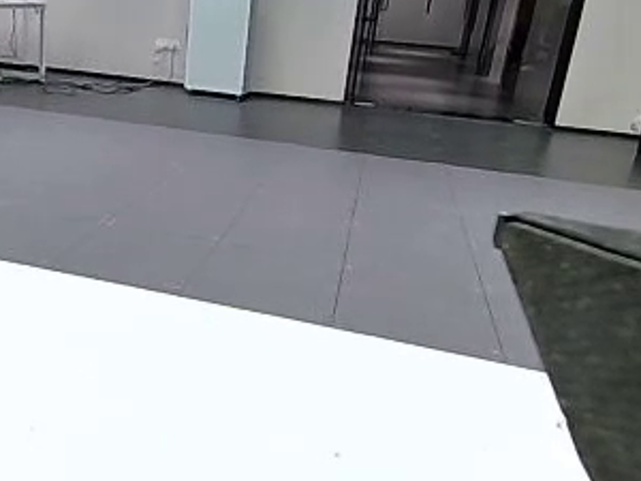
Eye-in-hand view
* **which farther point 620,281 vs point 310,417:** point 310,417
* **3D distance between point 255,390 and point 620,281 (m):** 0.336
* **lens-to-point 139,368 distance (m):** 0.397
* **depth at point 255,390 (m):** 0.395
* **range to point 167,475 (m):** 0.321
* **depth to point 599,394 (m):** 0.084
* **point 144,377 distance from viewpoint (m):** 0.389
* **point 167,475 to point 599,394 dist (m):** 0.280
